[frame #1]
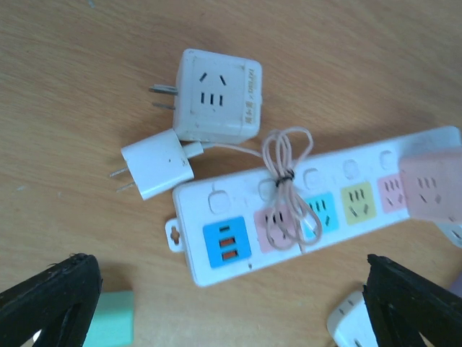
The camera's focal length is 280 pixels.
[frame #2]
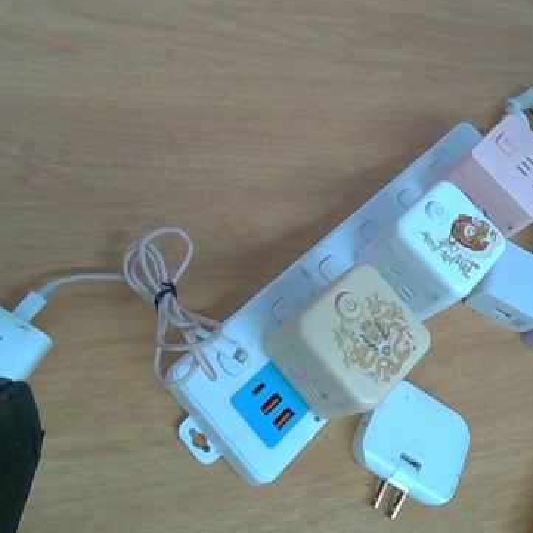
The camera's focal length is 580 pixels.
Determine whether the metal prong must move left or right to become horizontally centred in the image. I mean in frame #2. Left.
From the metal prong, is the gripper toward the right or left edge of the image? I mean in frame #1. Right.
